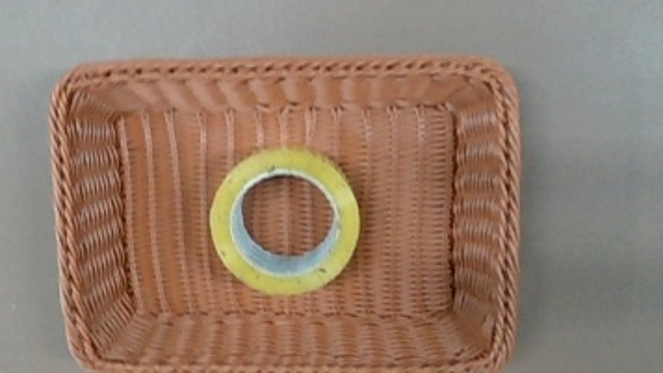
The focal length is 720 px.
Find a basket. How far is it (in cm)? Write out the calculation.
Pixel: (285, 75)
Endpoints: (56, 219), (519, 219)
Size in pixels = 519 - 56 = 463 px
True size ~ 34.6 cm
Distance = focal length * true size / size in pixels = 720 * 34.6 / 463 = 53.8 cm
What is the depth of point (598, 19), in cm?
56.3
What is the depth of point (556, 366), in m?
0.604
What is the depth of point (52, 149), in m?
0.539
